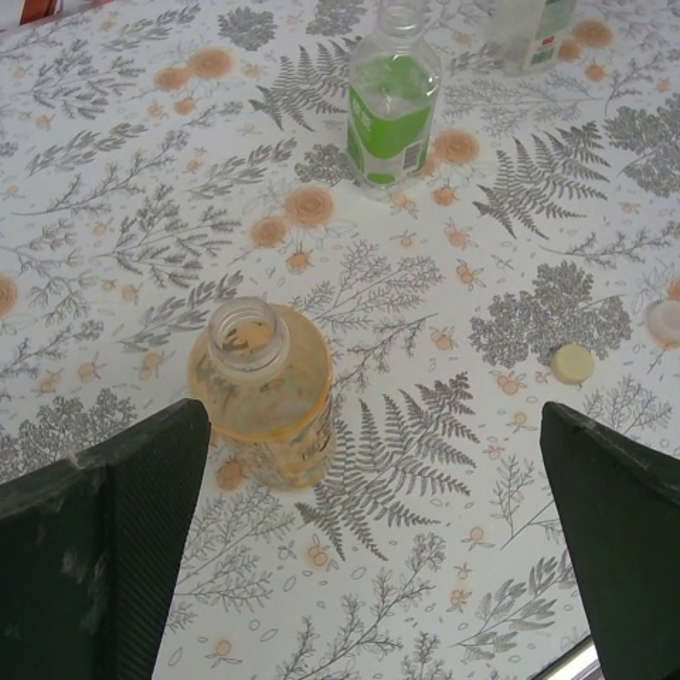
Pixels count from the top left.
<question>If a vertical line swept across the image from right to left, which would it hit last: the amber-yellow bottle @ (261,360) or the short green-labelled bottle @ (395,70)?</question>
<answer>the amber-yellow bottle</answer>
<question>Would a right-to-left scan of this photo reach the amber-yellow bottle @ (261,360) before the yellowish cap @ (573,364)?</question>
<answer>no</answer>
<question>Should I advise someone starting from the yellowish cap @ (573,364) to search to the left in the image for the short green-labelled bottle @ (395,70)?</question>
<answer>yes</answer>
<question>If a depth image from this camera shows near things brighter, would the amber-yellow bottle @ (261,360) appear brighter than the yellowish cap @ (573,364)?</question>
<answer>yes</answer>
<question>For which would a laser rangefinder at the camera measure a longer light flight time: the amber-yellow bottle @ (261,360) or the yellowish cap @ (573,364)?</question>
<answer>the yellowish cap</answer>
